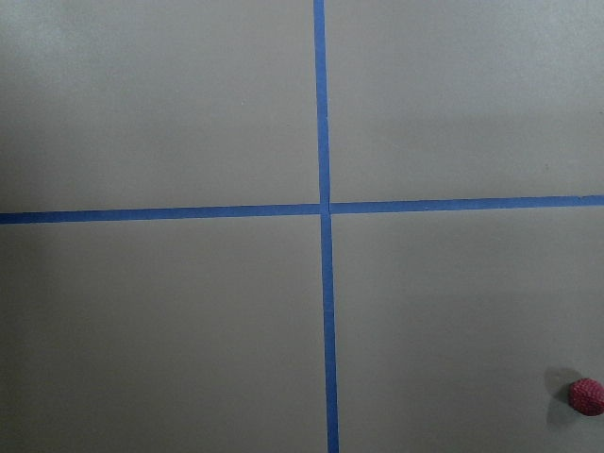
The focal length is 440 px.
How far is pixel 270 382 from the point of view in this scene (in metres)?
0.400

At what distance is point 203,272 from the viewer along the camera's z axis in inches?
15.89

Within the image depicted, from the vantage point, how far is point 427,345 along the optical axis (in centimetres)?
40.0

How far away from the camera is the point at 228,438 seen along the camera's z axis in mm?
399

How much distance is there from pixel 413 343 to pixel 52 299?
0.334 meters

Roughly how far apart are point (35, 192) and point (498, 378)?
0.459 metres

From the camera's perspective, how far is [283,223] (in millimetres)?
404

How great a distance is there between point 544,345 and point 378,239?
17.9 cm

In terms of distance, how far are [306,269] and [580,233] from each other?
254 millimetres

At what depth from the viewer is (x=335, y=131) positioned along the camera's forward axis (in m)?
0.405

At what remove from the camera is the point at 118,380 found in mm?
402

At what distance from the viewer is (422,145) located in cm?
40.5

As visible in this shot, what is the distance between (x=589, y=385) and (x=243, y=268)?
1.049ft

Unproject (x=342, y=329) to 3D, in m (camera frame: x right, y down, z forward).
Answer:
(0.036, 0.092, 0.401)

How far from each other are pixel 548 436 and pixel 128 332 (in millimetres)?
395

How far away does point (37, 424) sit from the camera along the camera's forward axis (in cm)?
40.2

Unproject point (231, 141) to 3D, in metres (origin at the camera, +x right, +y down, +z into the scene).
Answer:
(-0.065, -0.081, 0.406)

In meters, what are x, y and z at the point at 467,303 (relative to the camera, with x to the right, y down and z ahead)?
(0.151, 0.068, 0.401)
